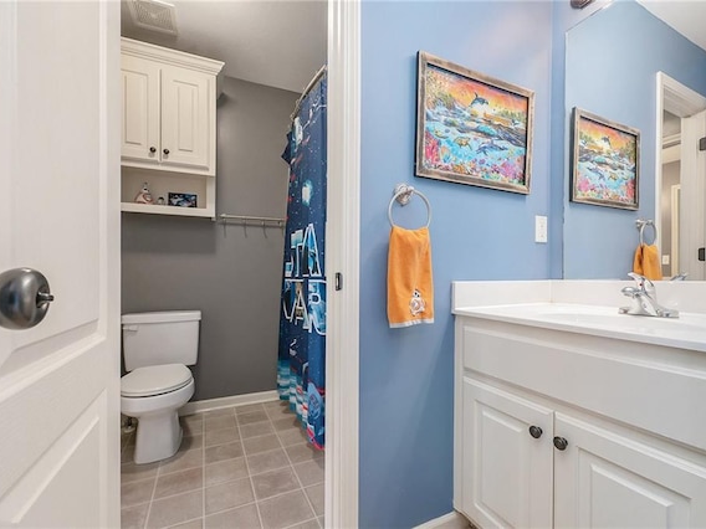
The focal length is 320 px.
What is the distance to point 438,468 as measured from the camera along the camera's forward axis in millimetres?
1205

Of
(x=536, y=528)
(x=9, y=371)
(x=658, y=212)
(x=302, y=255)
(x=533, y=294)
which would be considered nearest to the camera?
(x=9, y=371)

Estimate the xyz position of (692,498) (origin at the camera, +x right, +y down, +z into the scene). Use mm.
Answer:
(700, 483, 666)

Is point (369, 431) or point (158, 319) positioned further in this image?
point (158, 319)

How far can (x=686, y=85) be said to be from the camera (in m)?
1.13

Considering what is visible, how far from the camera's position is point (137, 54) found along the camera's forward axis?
188 cm

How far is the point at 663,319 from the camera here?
1.07 meters

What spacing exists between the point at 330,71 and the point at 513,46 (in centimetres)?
86

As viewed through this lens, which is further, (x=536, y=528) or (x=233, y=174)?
(x=233, y=174)

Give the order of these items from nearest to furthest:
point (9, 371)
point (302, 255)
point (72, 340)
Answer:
point (9, 371) → point (72, 340) → point (302, 255)

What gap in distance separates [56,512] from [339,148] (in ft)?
3.31

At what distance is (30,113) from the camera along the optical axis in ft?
1.17

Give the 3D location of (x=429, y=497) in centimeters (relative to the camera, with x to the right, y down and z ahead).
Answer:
(28, 87, 119)

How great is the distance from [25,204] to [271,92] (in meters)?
2.47

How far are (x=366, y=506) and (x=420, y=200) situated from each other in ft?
3.55

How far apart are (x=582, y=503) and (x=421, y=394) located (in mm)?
505

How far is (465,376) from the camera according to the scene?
120 centimetres

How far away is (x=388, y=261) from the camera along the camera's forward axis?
1.09m

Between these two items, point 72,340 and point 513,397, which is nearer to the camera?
point 72,340

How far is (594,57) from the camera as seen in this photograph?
1.40 m

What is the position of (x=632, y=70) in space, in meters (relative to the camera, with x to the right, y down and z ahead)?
(1.12, -0.78, 1.29)

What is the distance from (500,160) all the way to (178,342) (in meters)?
2.08

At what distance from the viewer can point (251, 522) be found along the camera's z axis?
1.28 m
